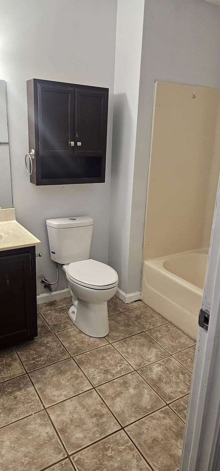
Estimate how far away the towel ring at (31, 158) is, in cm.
242.8
